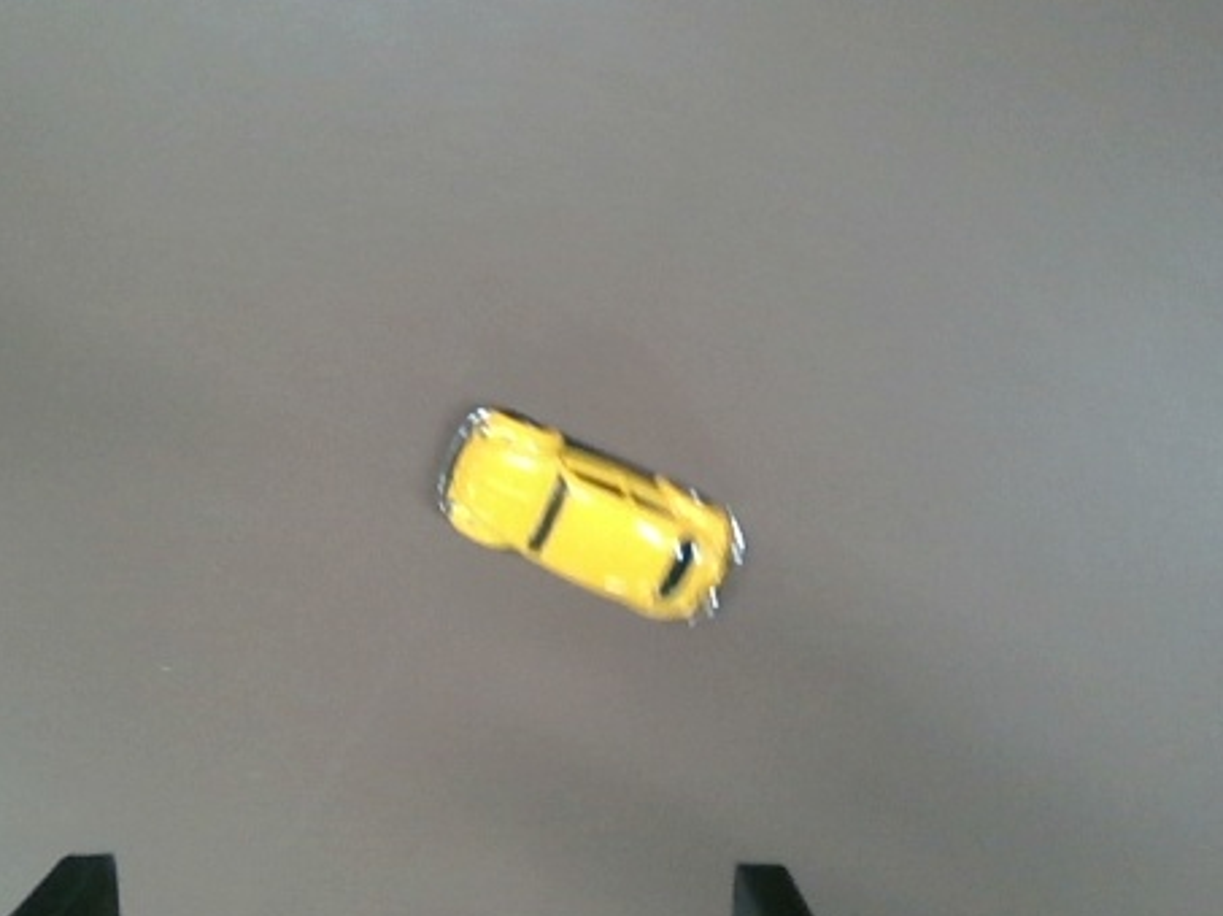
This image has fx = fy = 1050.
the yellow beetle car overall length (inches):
4.3
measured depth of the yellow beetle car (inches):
14.2
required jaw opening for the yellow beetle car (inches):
1.9
